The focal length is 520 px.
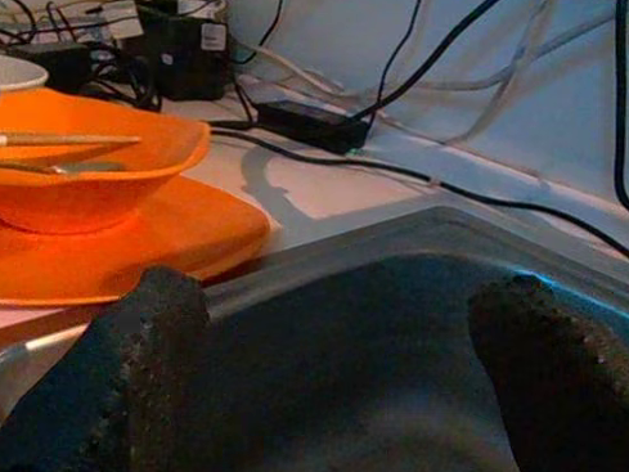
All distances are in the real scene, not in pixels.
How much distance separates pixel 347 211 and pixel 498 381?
0.35 m

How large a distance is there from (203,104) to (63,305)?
1.657 ft

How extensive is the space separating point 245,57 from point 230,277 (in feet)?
1.65

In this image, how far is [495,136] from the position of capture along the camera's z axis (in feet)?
1.62

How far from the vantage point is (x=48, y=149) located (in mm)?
359

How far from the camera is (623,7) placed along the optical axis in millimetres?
345

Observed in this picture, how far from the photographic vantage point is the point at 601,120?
1.388 ft

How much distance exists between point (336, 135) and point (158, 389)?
0.53 meters

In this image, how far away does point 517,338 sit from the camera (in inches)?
3.45

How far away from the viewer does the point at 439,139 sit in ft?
1.78

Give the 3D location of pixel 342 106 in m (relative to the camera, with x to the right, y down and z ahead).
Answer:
(0.032, -0.153, 0.615)

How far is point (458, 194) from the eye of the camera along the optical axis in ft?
1.68

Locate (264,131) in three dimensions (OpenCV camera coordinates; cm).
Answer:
(-6.1, -12.4, 62.1)

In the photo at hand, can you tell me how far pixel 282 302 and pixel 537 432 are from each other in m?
0.25

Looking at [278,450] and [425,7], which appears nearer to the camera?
[278,450]

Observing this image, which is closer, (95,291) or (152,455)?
(152,455)

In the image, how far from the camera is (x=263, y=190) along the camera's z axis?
459mm

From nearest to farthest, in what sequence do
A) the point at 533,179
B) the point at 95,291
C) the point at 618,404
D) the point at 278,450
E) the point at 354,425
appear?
the point at 618,404
the point at 95,291
the point at 278,450
the point at 354,425
the point at 533,179

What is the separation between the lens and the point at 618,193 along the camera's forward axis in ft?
1.21

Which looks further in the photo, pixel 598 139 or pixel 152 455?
pixel 598 139

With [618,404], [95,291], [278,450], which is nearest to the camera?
[618,404]

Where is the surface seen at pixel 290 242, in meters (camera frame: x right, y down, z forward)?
(-0.018, 0.005, 0.377)

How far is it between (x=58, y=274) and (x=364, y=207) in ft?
0.85
